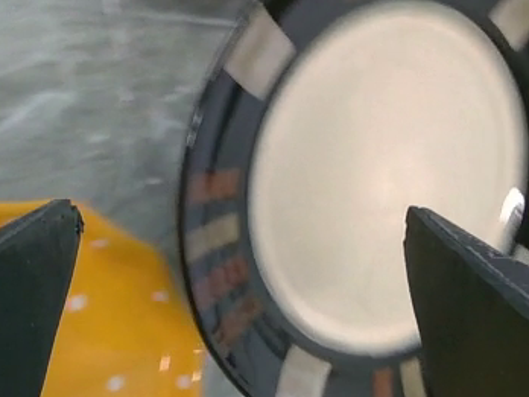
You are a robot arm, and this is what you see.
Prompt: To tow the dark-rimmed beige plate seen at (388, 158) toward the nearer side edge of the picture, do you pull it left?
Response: No.

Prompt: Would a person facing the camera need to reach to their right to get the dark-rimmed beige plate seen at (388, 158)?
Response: No.

